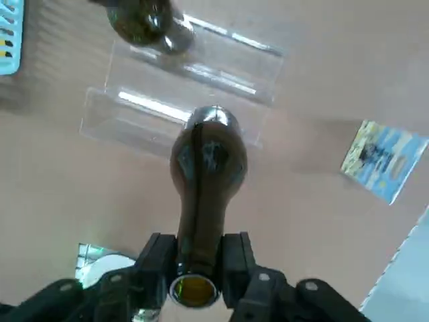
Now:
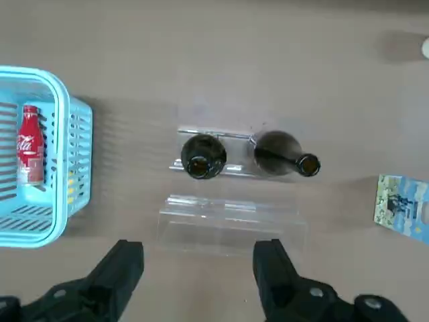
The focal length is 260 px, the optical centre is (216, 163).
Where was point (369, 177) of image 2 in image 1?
[351, 121]
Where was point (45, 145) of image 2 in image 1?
out of view
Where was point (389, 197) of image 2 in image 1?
[366, 146]
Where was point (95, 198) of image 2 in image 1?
[27, 67]
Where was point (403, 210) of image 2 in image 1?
[375, 162]
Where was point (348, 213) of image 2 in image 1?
[316, 154]
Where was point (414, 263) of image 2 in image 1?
[364, 221]
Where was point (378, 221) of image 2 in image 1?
[344, 170]
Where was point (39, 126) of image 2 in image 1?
out of view
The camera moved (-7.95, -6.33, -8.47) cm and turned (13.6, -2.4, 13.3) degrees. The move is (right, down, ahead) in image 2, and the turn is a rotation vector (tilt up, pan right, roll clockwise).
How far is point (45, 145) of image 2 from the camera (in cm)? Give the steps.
Same point in image 1: out of view, so can't triangulate
Depth by eye: about 63.1 cm
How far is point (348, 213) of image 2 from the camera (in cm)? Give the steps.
Same point in image 1: (316, 154)
Lens distortion: small
Without the rotation = (316, 154) rotated by (-13.6, 2.4, -13.3) degrees = (332, 191)
Disparity in y = 191 - 213 = -22 px
Pixels from centre = 191 - 163 = 28 px
Depth = (focal length * move down - pixels from centre * move ahead) / disparity = (260 * (-6.33) - 28 * (-8.47)) / (-22) = (-1645.8 - (-237.16)) / (-22) = -1408.64 / (-22) = 64.0 cm
